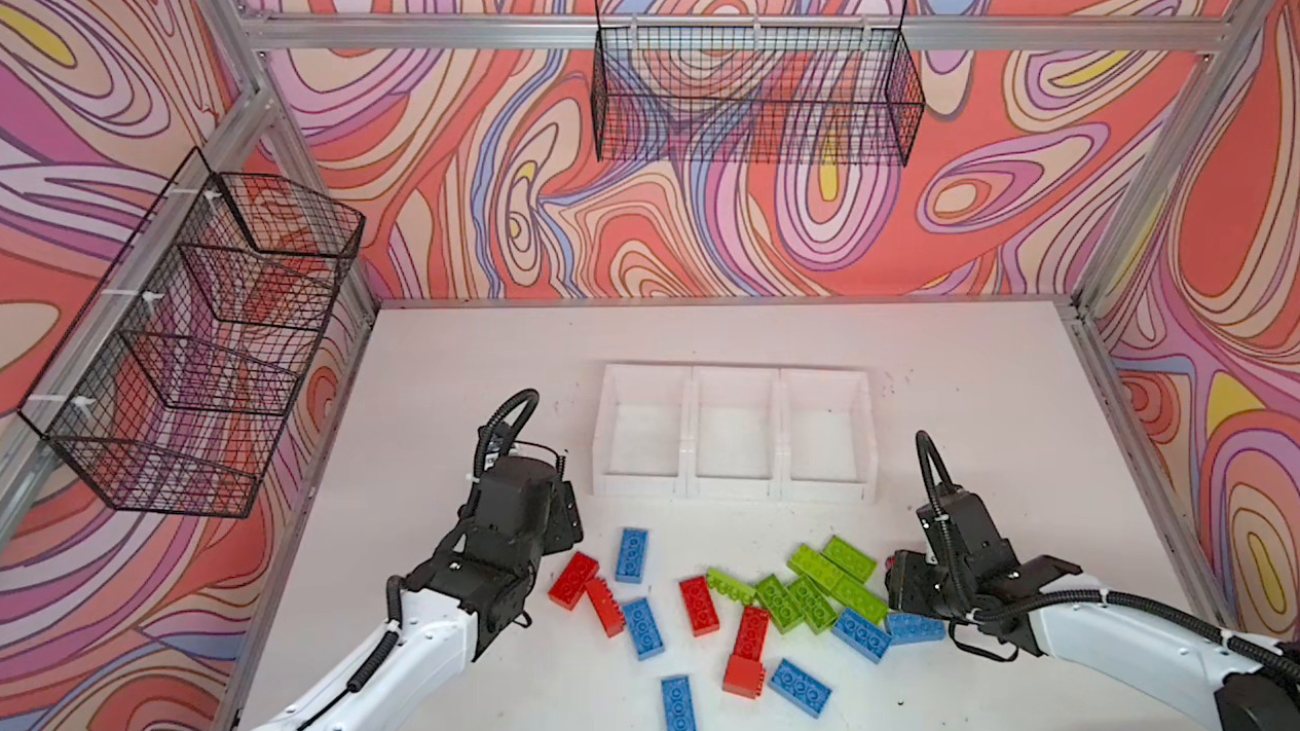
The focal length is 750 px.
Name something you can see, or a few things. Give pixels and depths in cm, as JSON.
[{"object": "green lego left small", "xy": [742, 594], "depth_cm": 89.6}, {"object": "blue lego", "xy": [633, 547], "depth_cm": 94.3}, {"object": "blue lego", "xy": [647, 638], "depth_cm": 86.1}, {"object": "blue lego under pile", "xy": [863, 636], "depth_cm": 86.8}, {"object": "red lego", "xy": [747, 663], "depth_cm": 84.2}, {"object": "blue lego", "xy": [789, 680], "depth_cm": 83.5}]
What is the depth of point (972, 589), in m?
0.701
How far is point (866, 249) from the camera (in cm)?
121.8
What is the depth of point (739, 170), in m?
1.111
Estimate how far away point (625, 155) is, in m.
1.090
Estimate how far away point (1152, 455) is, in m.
1.113
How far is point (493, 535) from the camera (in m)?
0.653
